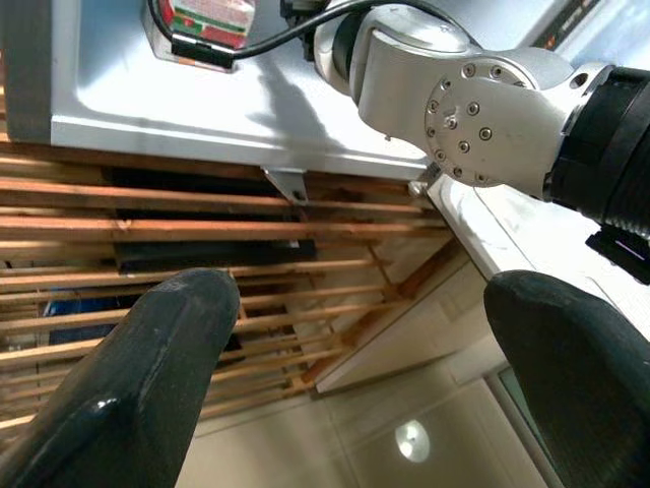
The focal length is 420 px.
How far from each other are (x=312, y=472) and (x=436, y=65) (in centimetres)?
84.6

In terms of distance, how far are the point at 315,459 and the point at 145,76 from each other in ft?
2.597

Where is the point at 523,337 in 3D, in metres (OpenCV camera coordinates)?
(0.042, 0.020, 0.085)

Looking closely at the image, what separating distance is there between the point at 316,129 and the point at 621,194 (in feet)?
0.799

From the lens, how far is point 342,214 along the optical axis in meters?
0.376

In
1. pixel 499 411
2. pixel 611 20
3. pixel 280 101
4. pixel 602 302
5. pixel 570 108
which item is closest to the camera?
pixel 602 302

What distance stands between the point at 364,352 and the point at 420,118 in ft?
2.020

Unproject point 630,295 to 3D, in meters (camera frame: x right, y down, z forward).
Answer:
(0.227, 0.039, 0.302)

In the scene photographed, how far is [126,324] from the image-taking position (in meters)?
0.068

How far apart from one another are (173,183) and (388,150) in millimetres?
194

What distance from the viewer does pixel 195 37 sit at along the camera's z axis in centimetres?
29.6

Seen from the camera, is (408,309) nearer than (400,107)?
No

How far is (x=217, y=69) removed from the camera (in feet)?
1.081

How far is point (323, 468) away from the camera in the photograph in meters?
0.835

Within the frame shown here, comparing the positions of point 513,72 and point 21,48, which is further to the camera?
point 21,48

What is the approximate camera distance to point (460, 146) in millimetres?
184

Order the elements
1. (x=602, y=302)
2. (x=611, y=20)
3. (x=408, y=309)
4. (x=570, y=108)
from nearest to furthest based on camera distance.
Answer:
1. (x=602, y=302)
2. (x=570, y=108)
3. (x=611, y=20)
4. (x=408, y=309)

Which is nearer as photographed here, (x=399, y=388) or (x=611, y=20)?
(x=611, y=20)

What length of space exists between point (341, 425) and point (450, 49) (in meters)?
0.850

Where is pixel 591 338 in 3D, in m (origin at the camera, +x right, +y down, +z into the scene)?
(0.044, 0.016, 0.068)

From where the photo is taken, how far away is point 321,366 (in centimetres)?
81.3

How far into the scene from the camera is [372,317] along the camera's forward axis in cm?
69.6

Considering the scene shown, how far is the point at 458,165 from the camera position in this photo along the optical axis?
18.7 cm
